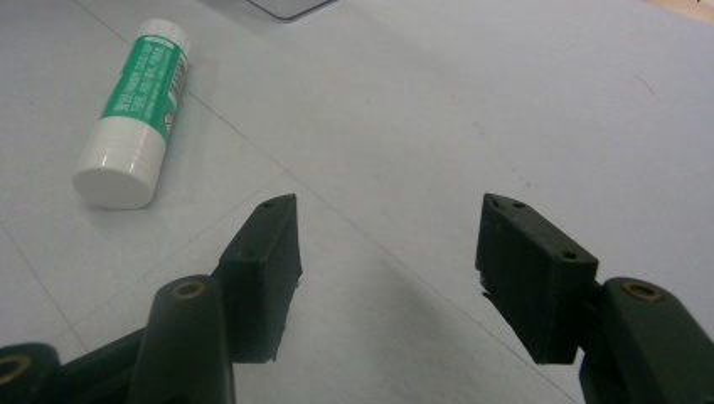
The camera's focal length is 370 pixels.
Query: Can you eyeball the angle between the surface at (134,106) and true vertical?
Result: 70 deg
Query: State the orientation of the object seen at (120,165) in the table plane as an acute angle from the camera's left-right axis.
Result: 89 deg
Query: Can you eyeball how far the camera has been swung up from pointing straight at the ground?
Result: 34 deg
